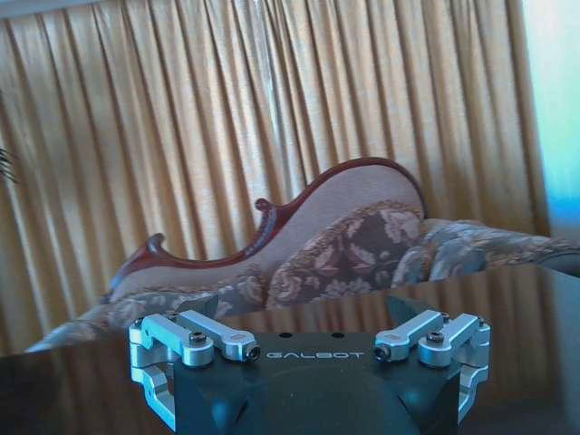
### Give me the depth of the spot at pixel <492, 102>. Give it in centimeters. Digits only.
229.1

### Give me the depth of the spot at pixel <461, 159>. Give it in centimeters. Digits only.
230.8

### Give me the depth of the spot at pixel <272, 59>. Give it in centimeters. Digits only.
222.5

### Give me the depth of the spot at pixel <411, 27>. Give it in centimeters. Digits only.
224.5

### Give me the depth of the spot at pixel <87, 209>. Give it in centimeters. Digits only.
231.3

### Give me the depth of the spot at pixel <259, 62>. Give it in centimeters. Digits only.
222.6

